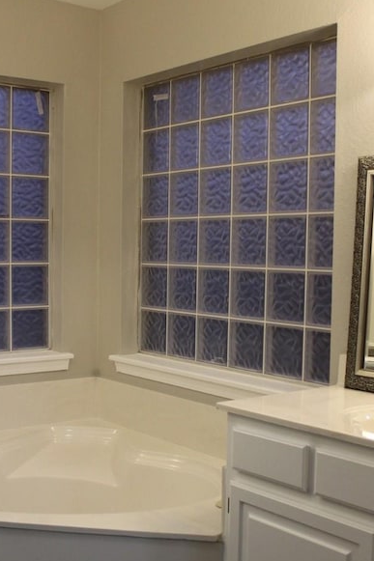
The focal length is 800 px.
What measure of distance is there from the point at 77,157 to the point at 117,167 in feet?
0.64

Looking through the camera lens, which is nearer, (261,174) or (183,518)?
(183,518)

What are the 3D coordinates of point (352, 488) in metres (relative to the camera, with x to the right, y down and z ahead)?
(0.40, 0.51, 1.94)

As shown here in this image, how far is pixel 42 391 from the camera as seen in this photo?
3.59 metres

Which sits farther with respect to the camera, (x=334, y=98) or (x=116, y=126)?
(x=116, y=126)

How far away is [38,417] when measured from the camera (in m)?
3.57

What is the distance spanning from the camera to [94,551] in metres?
2.41

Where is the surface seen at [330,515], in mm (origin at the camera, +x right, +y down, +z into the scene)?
(359, 591, 2006)

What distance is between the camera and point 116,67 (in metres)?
3.63

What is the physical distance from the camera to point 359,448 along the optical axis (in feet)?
6.36

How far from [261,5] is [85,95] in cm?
107

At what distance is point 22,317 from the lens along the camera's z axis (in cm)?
364

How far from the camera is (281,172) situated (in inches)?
120

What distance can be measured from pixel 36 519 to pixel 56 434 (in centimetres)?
107

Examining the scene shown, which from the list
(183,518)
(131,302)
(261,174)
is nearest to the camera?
(183,518)

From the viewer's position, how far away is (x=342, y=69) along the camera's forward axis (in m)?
2.64

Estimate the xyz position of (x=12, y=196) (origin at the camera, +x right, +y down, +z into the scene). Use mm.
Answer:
(-793, -381, 3582)

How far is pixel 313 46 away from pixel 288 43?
93mm

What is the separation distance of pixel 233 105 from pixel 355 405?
1426 millimetres

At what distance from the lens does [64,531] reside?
2.41 meters

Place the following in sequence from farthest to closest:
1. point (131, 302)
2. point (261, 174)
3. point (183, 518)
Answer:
point (131, 302), point (261, 174), point (183, 518)

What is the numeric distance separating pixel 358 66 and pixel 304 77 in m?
0.38
